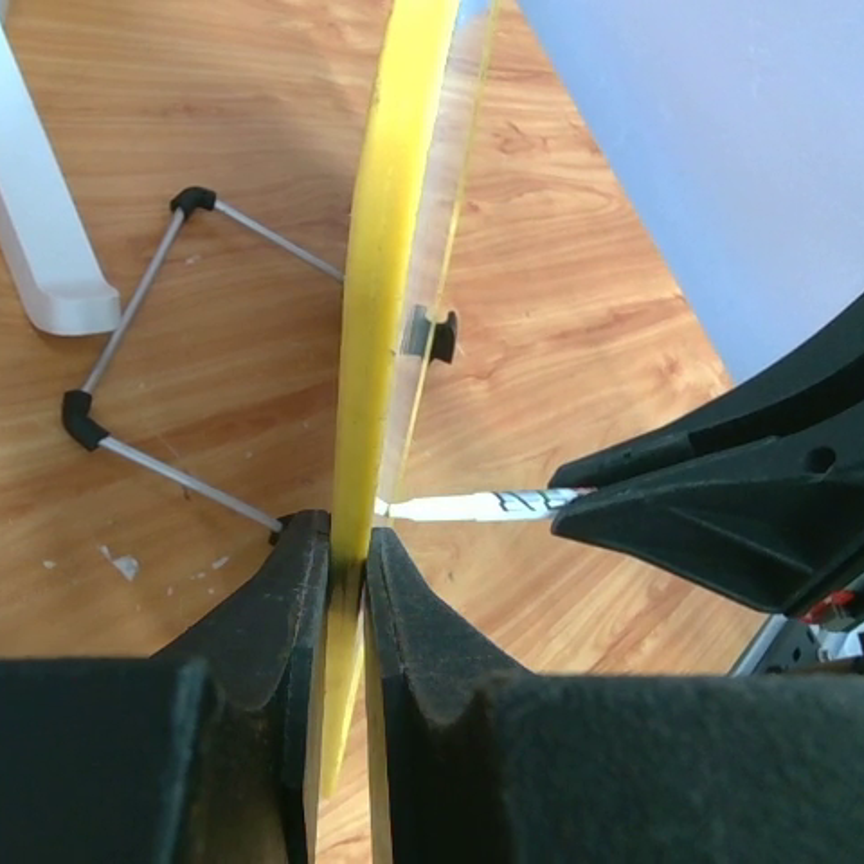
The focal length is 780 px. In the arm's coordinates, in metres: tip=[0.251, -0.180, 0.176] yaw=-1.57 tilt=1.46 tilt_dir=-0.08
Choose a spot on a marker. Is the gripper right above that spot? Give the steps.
Marker: pixel (535, 503)
Spot straight below the gripper: (73, 701)
Offset right in the picture ≈ 0.103 m
Offset up in the picture ≈ 0.057 m
Picture right, in the arm's axes = (cos(yaw), sin(yaw)) = (cos(-1.57), sin(-1.57)) = (0.001, -1.000)
Picture up, in the arm's axes = (-sin(yaw), cos(yaw)) = (1.000, 0.001)
Move = offset right × picture right + offset up × picture up = 0.103 × (0.001, -1.000) + 0.057 × (1.000, 0.001) = (0.057, -0.103) m
Target = tip + move = (0.251, -0.180) + (0.057, -0.103) = (0.308, -0.283) m
Distance to move = √(0.057² + (-0.103)²) = 0.118 m
Lined up (within 0.02 m)? 0.118 ≥ 0.02, so no
